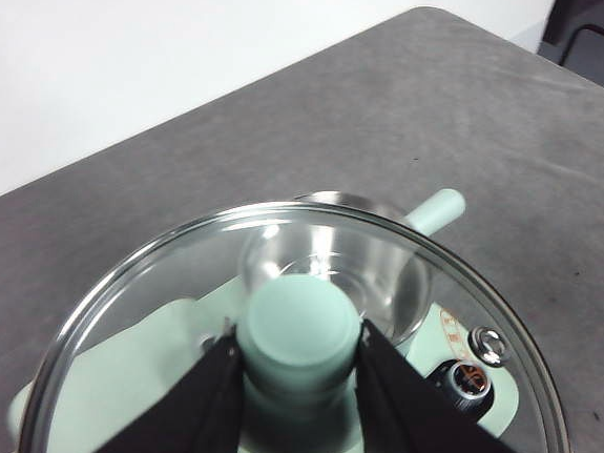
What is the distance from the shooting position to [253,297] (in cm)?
11.4

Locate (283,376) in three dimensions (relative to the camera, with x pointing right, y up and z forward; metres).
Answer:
(-0.004, -0.032, 0.102)

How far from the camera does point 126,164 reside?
0.64 m

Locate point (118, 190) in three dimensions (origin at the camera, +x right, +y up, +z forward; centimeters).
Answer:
(-23.5, 4.6, 61.1)

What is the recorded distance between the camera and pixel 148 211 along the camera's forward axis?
59.0 centimetres

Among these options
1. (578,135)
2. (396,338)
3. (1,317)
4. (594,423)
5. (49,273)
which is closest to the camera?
(396,338)

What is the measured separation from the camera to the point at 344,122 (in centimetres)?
71.2

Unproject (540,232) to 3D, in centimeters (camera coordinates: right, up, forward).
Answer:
(29.3, -0.8, 59.0)

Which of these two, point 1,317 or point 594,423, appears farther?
point 1,317

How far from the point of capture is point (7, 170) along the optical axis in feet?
1.93

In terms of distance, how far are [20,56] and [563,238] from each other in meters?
0.66

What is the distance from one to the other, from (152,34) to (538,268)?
21.57 inches

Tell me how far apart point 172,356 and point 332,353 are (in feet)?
0.23

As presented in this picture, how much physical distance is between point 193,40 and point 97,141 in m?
0.19

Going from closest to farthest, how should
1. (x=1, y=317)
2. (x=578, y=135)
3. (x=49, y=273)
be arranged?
(x=1, y=317)
(x=49, y=273)
(x=578, y=135)

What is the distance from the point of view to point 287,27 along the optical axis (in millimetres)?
752

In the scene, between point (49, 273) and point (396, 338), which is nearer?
point (396, 338)

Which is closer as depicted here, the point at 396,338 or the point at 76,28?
the point at 396,338

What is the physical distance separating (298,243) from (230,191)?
0.45 metres

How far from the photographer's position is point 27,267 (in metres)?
0.53

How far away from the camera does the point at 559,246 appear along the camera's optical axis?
0.58 m

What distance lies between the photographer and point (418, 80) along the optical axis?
78.5 cm

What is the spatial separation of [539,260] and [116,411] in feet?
1.76
